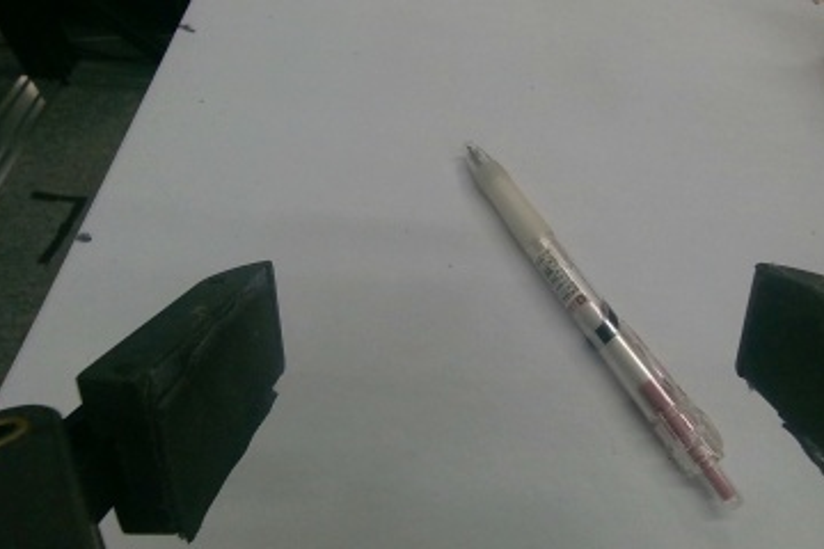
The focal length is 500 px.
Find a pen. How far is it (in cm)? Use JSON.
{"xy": [685, 428], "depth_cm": 14.3}
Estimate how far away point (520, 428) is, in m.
0.144
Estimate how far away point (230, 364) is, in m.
0.072
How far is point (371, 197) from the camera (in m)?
0.187
